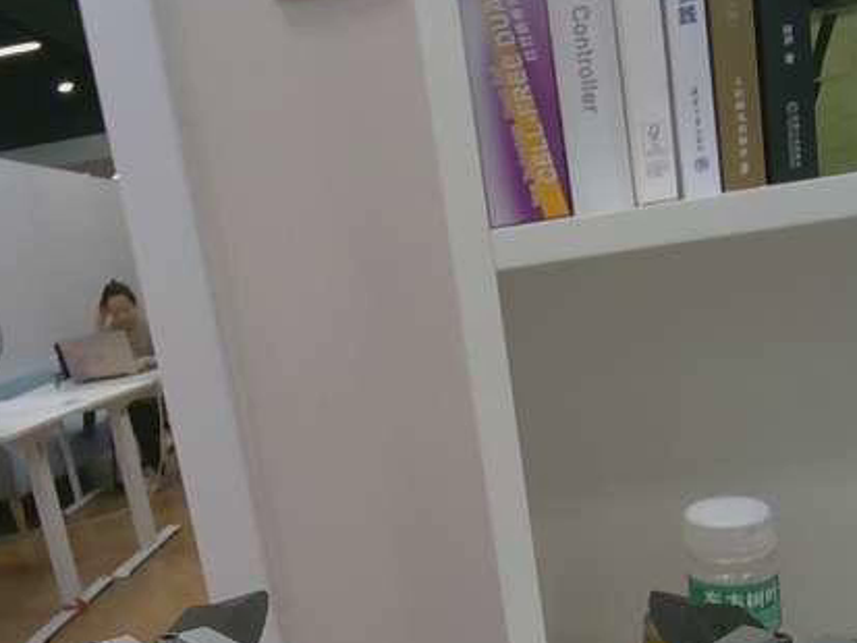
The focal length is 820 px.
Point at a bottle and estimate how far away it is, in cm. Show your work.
Position in the image: (731, 538)
Edge pixels: (689, 567), (776, 562)
Span in pixels = √((776 − 689)² + (567 − 562)²) = 87 px
True span ≈ 3.9 cm
Depth = focal length × true span / span in pixels = 820 × 3.9 / 87 = 36.8 cm
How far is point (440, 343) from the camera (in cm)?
61.2
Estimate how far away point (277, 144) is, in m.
0.59
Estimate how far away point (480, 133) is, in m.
0.40
